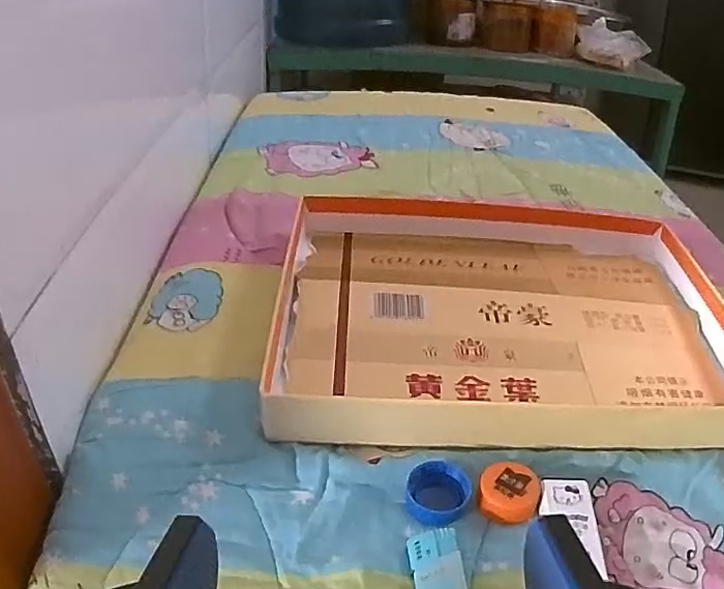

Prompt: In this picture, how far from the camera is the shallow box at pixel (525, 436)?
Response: 12.2 inches

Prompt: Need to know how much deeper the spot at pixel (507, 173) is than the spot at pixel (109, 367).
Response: 10.5 inches

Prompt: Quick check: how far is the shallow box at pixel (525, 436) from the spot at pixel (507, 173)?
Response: 15.2 inches

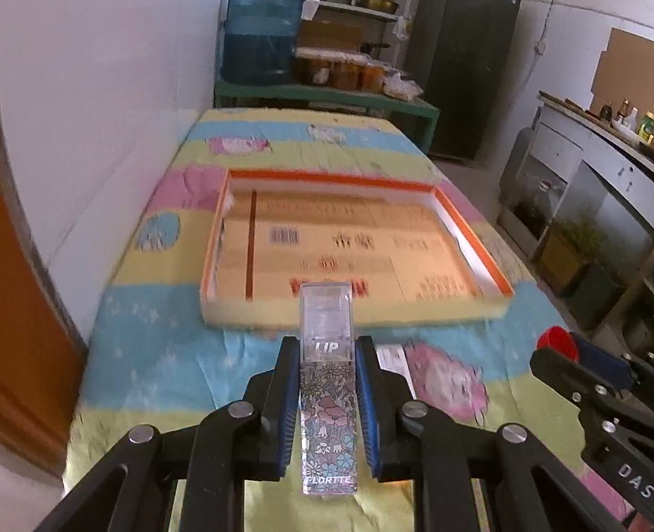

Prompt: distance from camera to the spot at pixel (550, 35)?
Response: 55.0 inches

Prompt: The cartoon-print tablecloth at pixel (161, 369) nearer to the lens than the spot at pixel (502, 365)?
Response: yes

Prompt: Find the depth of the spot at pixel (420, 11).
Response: 66.0 inches

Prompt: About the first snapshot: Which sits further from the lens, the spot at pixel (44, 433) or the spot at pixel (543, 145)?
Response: the spot at pixel (543, 145)

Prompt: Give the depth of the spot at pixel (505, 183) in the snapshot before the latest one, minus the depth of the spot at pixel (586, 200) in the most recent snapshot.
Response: -20.9 inches

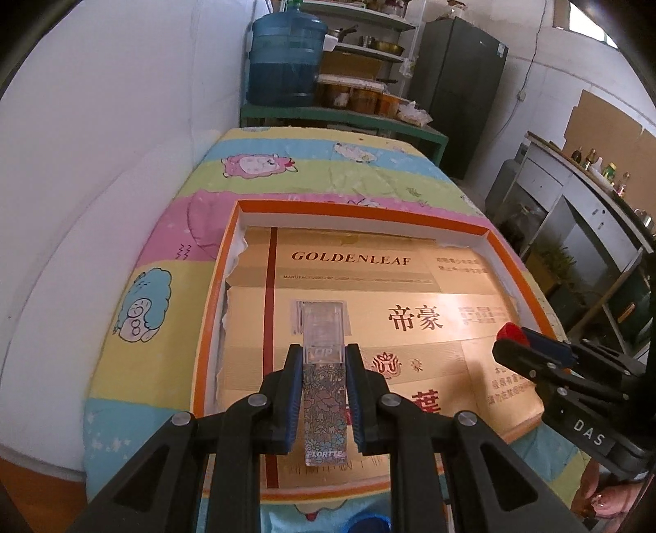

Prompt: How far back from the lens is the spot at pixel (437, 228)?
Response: 10.3 inches

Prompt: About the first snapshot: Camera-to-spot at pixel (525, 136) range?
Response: 29.4 inches

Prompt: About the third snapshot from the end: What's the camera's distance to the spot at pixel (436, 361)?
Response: 14.5 inches

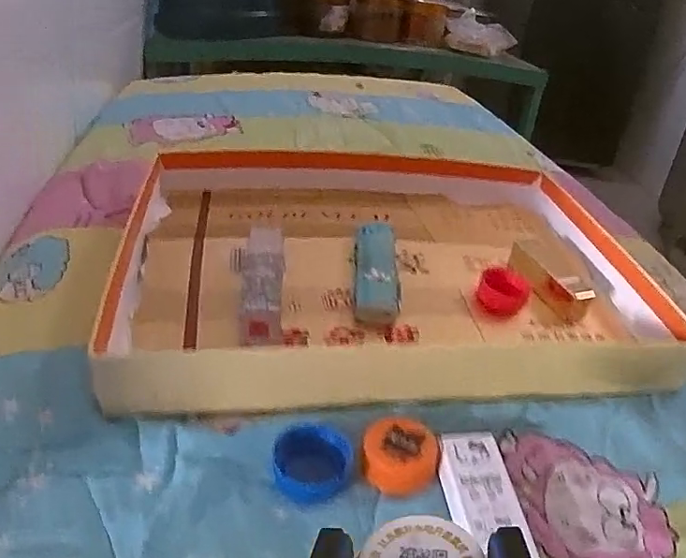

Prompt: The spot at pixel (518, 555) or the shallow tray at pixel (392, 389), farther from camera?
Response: the shallow tray at pixel (392, 389)

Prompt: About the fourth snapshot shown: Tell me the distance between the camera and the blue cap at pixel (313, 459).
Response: 8.4 inches

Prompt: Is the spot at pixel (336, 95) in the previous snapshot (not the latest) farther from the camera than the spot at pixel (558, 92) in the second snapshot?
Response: no

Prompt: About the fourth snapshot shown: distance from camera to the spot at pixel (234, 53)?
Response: 40.0 inches

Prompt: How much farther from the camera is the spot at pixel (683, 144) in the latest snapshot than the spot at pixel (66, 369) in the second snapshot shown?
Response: 58.9 inches

